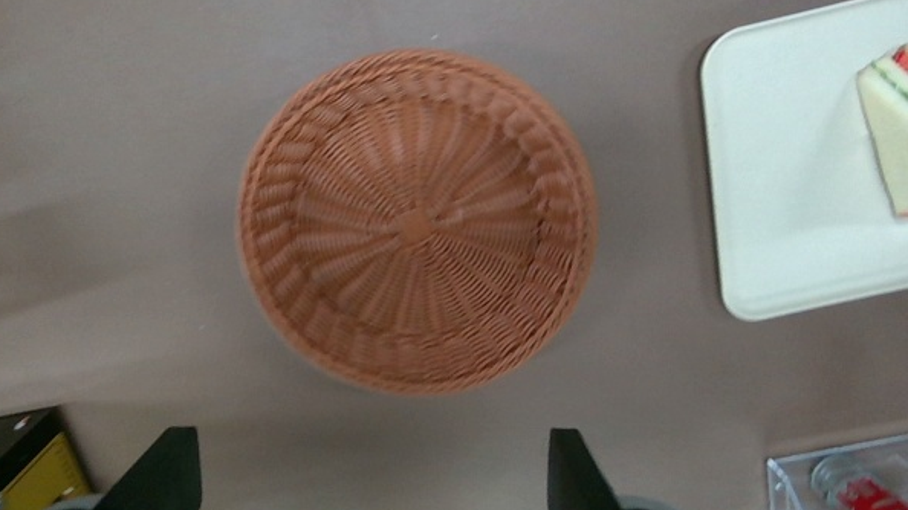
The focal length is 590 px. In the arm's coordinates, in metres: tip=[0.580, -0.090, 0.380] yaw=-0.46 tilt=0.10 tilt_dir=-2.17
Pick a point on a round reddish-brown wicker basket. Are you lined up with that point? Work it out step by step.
Round reddish-brown wicker basket: pixel (416, 205)
Where the gripper would land: (411, 197)
Error right in the image ≈ 0.004 m
Error up in the image ≈ -0.007 m
Image right, in the arm's axes = (cos(yaw), sin(yaw)) = (cos(-0.46), sin(-0.46)) = (0.896, -0.444)
Image up, in the arm's axes = (-sin(yaw), cos(yaw)) = (0.444, 0.896)
Move = error right · image right + error up · image up = 0.004 · (0.896, -0.444) + (-0.007) · (0.444, 0.896) = (0.000, -0.008) m
Goal = tip + move = (0.580, -0.090) + (0.000, -0.008) = (0.580, -0.098) m
Distance to move = √(0.000² + (-0.008)²) = 0.008 m
Lined up (within 0.02 m)? 0.008 < 0.02, so yes
